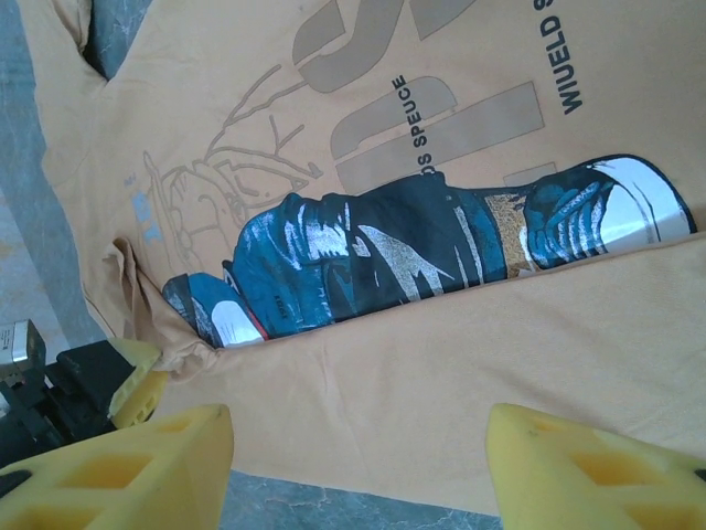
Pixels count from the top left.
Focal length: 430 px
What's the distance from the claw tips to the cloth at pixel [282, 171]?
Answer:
7.0 in.
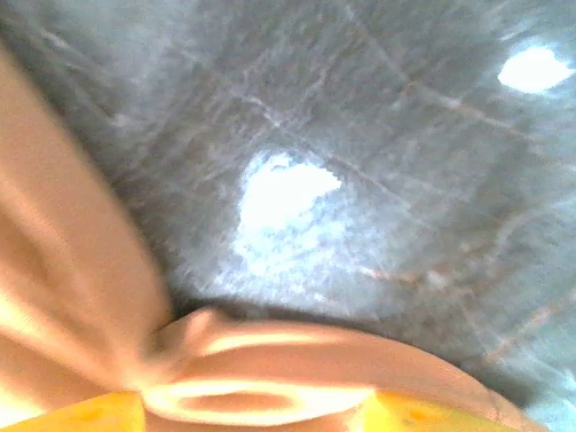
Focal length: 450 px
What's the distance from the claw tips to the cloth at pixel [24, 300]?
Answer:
2.0 in.
